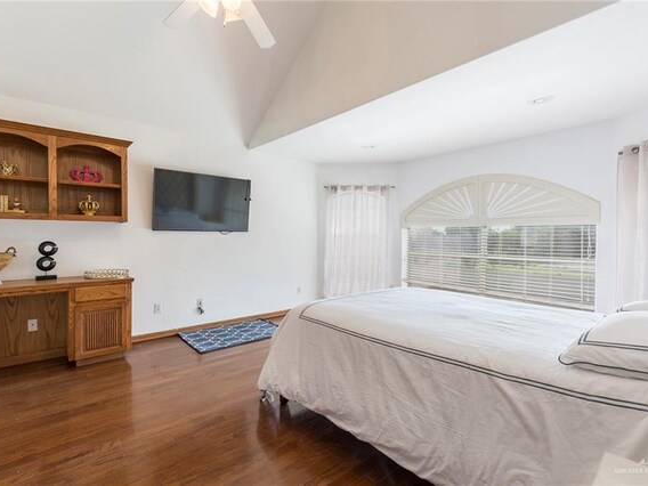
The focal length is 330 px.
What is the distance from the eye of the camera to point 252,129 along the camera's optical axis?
4422 millimetres

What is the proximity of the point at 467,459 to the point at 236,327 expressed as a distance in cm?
339

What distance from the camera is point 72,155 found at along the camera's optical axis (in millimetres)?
3324

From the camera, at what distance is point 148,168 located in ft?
12.5

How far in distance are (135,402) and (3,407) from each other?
0.88m

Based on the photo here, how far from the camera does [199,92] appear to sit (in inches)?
146

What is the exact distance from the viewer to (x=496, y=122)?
11.1 feet

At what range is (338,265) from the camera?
17.6ft

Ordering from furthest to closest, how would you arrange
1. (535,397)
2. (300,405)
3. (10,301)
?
1. (10,301)
2. (300,405)
3. (535,397)

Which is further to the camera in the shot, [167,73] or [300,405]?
[167,73]

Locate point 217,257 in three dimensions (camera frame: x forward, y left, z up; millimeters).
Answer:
(4408, 1466, -196)

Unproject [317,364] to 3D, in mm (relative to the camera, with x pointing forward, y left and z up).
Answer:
(2074, 43, -775)

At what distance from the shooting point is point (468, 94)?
8.88ft

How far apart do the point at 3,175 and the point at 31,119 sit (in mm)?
677

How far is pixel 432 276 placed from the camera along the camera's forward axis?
4.90 m

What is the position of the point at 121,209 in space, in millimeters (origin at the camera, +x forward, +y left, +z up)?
(3429, 2179, 361)

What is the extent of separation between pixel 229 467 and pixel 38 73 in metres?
3.70

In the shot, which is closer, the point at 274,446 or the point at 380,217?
the point at 274,446

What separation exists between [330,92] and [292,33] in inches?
34.1

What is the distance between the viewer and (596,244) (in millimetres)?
3452

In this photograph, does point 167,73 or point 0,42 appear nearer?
point 0,42

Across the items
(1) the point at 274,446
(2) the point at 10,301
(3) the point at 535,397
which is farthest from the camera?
(2) the point at 10,301

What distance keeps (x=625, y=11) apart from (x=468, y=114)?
4.68 ft
